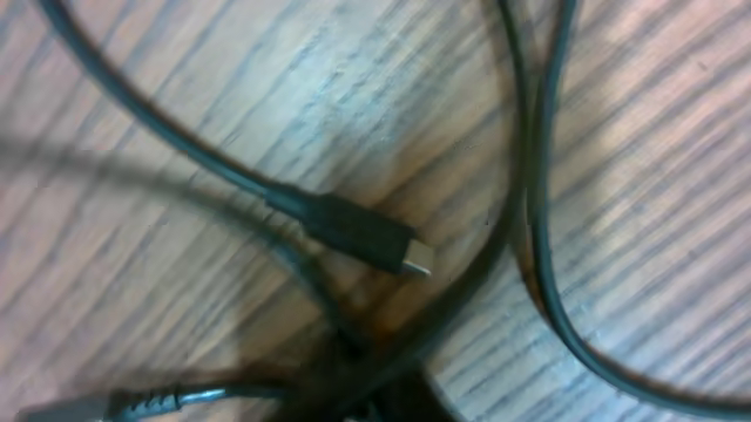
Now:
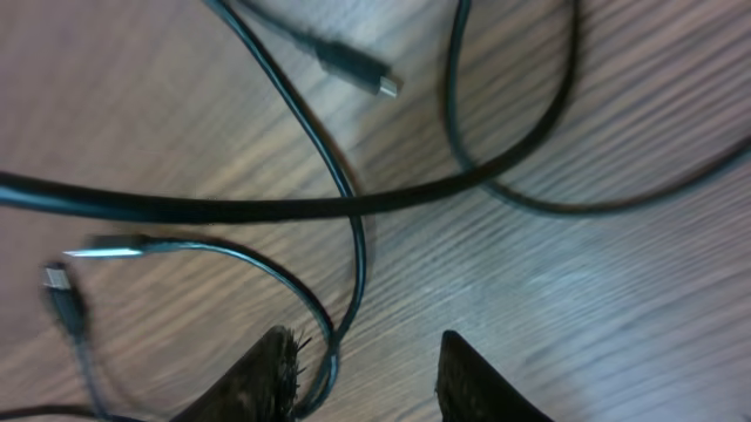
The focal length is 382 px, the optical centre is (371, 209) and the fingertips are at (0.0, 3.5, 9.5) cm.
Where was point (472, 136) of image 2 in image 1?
[573, 313]
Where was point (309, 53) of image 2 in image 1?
[291, 213]
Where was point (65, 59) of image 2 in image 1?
out of view
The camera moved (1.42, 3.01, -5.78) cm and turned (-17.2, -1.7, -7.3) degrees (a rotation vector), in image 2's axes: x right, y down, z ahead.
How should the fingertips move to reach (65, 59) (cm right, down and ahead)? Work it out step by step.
Match in image 1: out of view, so can't triangulate
Depth by eye ≈ 15.9 cm
Right of the camera ≈ -12.9 cm
Down from the camera ≈ -6.3 cm
From the fingertips = (right, down, depth) - fingertips = (-12.9, -6.3, 15.9) - (0.0, 3.5, 9.5) = (-12.9, -9.8, 6.4) cm
Would the fingertips close on that exact spot? no
